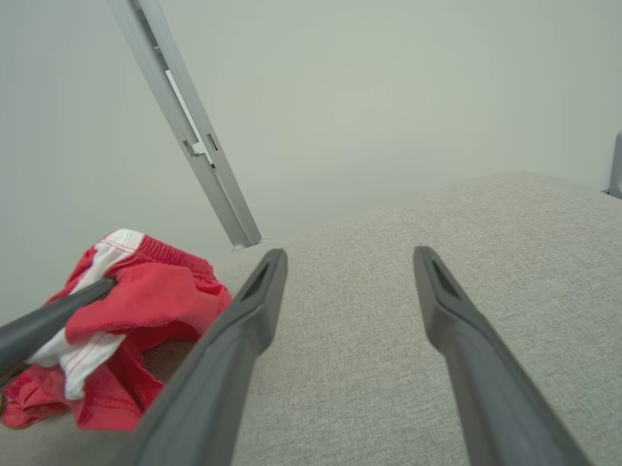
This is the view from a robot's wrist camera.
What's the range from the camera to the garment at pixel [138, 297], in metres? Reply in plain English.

In camera coordinates, the garment at pixel [138, 297] has a depth of 0.202m.

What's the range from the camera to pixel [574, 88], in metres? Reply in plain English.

In camera coordinates, pixel [574, 88] has a depth of 0.653m.

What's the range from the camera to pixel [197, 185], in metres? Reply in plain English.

In camera coordinates, pixel [197, 185] has a depth of 0.738m.

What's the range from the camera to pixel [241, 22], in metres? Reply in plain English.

In camera coordinates, pixel [241, 22] has a depth of 0.593m.

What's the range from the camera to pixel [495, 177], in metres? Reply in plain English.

In camera coordinates, pixel [495, 177] has a depth of 0.453m.

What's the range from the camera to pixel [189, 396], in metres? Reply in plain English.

In camera coordinates, pixel [189, 396] has a depth of 0.064m.

